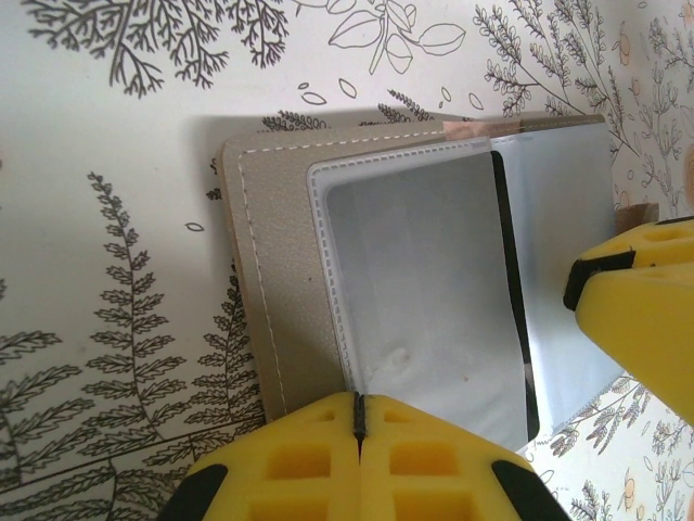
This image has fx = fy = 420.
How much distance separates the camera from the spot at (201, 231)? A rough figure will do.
8 centimetres.
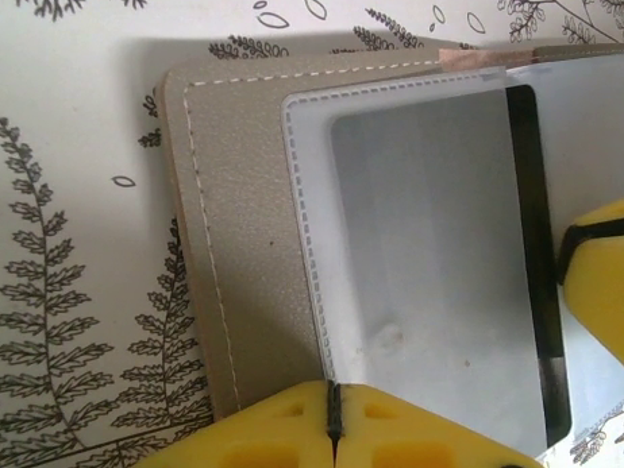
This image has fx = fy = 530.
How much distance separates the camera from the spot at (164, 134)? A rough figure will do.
8 centimetres.
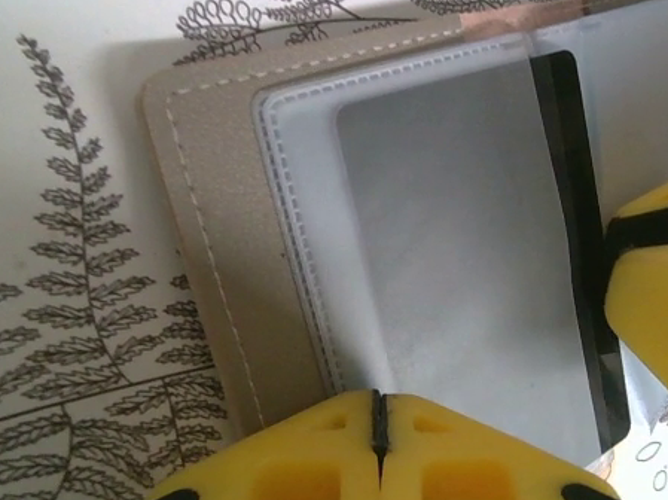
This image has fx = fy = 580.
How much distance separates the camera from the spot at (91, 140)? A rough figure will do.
8 centimetres.
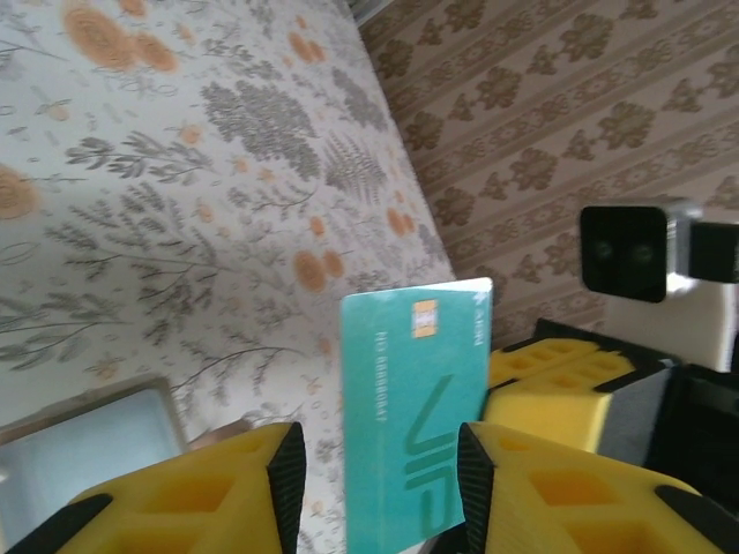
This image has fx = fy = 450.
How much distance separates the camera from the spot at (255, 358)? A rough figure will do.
31 centimetres.
